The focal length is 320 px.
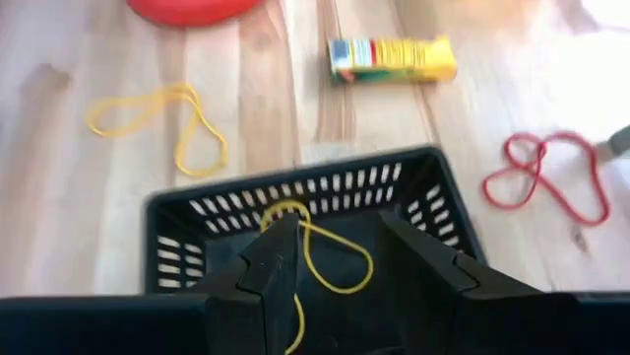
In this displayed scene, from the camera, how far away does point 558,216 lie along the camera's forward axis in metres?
0.210

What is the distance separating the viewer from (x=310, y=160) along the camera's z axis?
22.7cm

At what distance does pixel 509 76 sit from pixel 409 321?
0.804 feet

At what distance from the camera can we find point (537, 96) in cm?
24.6

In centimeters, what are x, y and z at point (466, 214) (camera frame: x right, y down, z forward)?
(7.4, 1.9, 15.6)

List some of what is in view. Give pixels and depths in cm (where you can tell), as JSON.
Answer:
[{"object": "black slotted basket", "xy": [340, 248], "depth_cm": 20.0}, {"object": "small yellow printed box", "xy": [392, 57], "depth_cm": 23.6}, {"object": "red rubber band", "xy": [546, 177]}]

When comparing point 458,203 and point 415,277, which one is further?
point 458,203

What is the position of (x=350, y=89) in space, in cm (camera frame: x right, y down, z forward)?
(2.9, -6.7, 25.0)

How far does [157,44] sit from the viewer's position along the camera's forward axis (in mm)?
269

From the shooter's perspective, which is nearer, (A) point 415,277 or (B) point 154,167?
(A) point 415,277

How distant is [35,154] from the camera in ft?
0.754

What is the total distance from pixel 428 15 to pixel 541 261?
21.4 centimetres

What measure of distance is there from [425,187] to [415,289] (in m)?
0.109

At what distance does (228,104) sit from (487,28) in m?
0.228

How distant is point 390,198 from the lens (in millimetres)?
202

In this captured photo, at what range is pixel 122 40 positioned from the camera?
0.271 m

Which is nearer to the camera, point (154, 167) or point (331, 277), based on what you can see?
point (331, 277)

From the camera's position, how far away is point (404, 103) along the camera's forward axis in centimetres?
24.5
